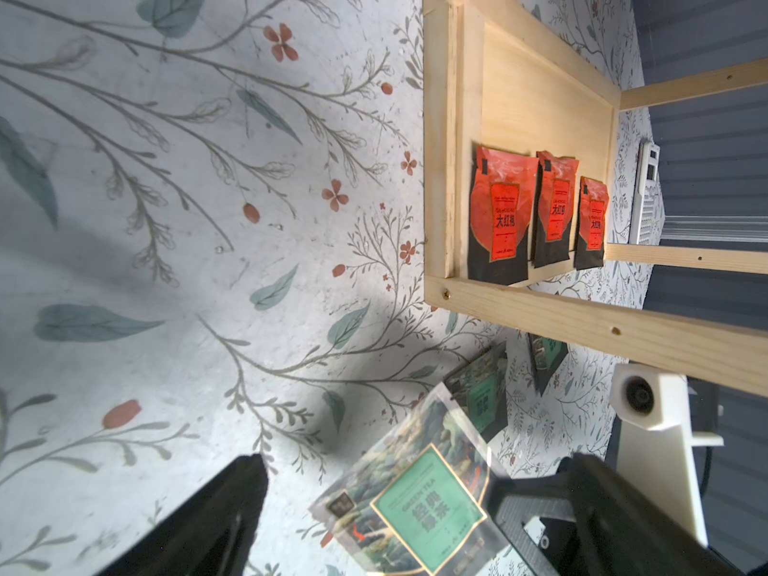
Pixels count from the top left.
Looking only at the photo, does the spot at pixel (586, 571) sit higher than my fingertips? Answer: No.
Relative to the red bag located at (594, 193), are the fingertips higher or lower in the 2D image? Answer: The fingertips are lower in the 2D image.
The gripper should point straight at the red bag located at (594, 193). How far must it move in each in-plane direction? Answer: Translate 19.4 centimetres to the right and 1.7 centimetres up.
